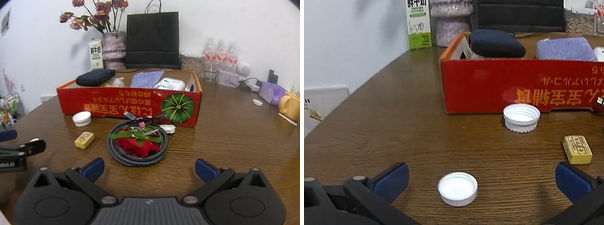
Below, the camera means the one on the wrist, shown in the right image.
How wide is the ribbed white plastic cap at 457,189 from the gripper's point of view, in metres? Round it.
0.03
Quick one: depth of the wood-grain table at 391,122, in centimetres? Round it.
29
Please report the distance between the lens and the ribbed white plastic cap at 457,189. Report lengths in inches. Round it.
7
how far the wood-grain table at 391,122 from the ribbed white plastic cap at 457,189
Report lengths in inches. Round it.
6
